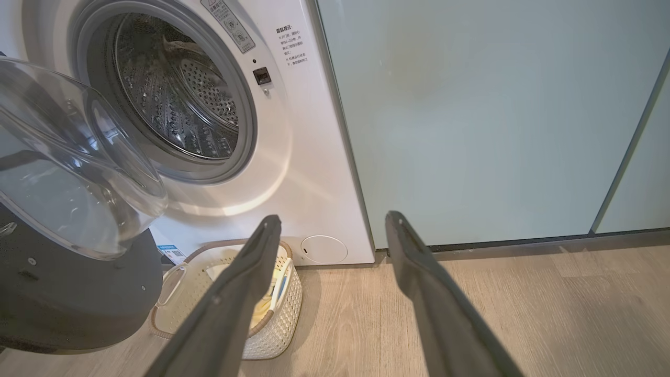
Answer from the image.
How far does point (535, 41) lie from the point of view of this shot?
Maybe 28.3 cm.
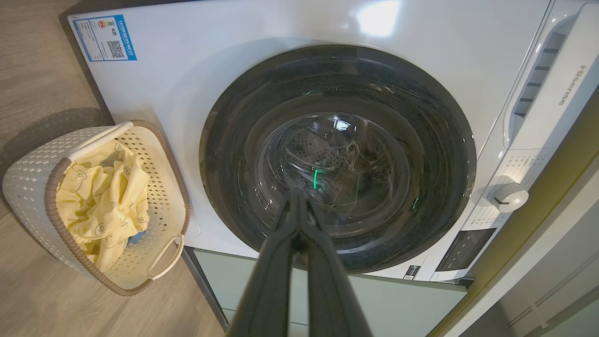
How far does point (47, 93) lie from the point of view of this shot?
Maybe 36.7 cm.
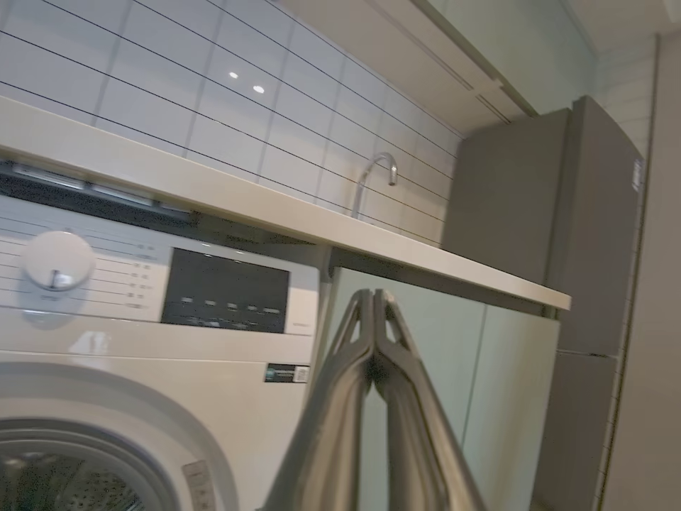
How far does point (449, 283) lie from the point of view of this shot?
Maybe 65.5 cm.
